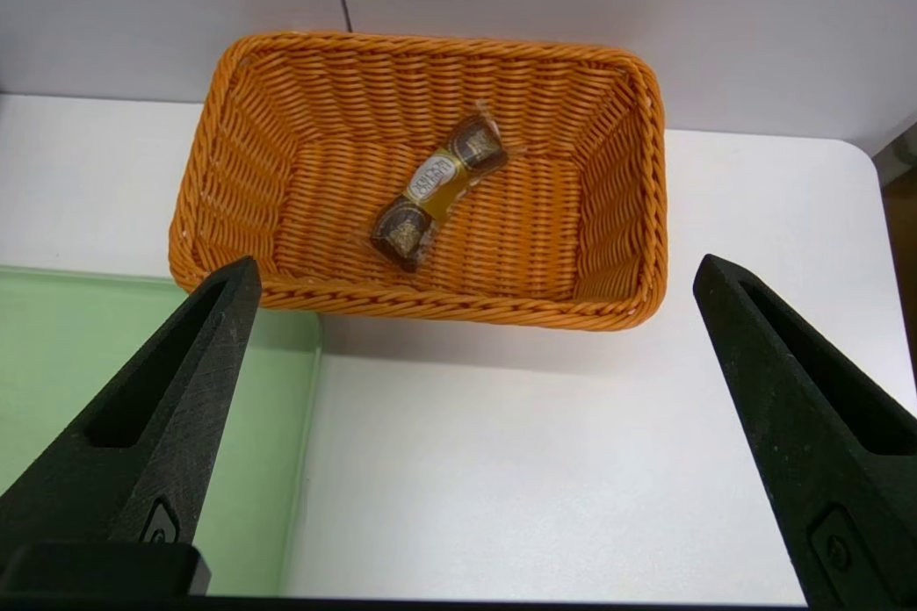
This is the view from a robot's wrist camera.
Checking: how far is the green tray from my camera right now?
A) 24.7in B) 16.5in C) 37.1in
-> B)
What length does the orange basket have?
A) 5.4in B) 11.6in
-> B)
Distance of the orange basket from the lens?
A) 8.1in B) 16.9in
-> B)
